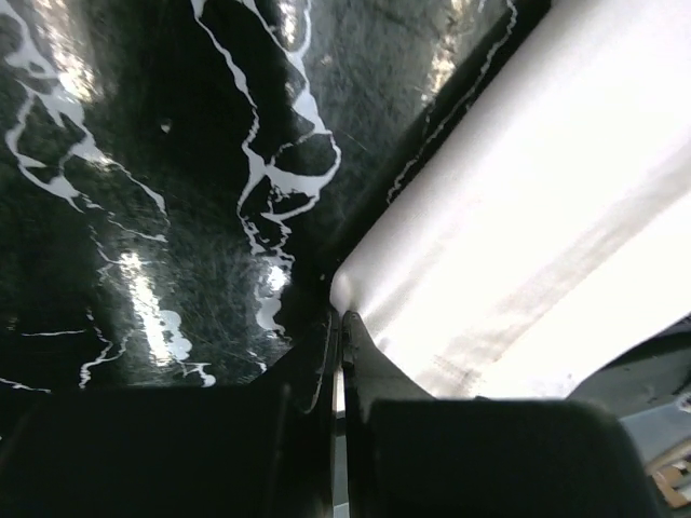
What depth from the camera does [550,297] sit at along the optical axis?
18.7 cm

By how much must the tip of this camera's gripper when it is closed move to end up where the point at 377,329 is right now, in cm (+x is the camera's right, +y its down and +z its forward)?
(1.3, 0.5, 0.3)

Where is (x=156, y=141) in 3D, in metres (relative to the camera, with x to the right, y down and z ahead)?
(-0.044, -0.028, 0.097)

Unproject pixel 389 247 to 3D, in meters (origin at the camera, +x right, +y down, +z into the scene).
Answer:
(0.013, -0.005, 0.131)

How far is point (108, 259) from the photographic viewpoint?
0.378ft

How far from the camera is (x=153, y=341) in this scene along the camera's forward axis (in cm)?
14.3

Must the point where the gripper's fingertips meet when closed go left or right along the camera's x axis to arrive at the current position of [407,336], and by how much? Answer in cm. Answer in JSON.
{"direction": "right", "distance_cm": 2.5}

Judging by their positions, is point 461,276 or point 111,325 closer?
point 111,325

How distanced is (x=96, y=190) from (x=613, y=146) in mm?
152

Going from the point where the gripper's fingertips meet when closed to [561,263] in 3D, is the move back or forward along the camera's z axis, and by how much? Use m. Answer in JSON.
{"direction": "forward", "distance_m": 0.023}

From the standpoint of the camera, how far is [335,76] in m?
0.099

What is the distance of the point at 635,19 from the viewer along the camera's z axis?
0.347 ft

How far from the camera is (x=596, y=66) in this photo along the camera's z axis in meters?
0.111

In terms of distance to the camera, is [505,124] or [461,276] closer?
[505,124]

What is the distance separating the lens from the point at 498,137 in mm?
116

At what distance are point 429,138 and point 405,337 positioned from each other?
7.7cm

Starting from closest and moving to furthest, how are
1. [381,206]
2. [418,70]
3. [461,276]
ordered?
[418,70] → [381,206] → [461,276]

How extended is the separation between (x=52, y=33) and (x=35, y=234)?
1.95 inches

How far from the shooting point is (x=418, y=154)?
4.81 inches

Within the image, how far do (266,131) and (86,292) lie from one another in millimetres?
71

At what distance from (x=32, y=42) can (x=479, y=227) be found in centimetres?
12.2

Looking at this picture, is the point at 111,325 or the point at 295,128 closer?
the point at 295,128

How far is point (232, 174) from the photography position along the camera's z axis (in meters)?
0.109

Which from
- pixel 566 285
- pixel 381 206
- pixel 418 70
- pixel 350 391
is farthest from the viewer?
pixel 566 285

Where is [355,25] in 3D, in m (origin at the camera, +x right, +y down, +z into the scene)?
(0.002, -0.053, 0.092)

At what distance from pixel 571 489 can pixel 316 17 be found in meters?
0.094

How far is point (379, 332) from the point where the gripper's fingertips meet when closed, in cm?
1.6
